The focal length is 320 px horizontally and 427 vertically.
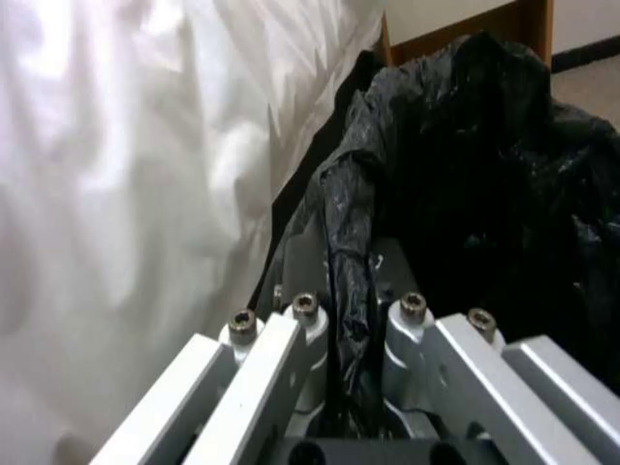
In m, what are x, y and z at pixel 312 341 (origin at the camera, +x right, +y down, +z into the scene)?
(0.001, 0.025, 0.097)

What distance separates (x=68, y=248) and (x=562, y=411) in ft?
0.633

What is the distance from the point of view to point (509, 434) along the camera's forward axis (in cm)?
6.5

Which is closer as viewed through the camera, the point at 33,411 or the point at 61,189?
the point at 33,411

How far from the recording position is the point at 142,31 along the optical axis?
20.5 centimetres

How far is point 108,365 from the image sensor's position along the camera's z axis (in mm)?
159

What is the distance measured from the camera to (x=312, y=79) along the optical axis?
0.429m

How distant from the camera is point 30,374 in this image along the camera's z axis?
13.2cm

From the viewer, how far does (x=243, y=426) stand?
66 millimetres

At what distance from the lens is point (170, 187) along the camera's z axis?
7.97 inches

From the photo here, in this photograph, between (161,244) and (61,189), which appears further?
(161,244)

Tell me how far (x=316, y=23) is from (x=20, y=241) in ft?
1.444

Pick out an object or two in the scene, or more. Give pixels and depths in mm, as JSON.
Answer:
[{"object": "black bag", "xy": [491, 167], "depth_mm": 179}]

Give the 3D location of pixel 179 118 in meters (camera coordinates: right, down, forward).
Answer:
(-0.090, -0.059, 0.218)

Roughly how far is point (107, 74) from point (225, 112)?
0.296 ft

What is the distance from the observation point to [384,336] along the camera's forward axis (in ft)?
0.346

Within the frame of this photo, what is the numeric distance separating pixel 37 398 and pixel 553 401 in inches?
7.30

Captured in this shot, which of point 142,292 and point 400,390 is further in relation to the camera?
point 142,292
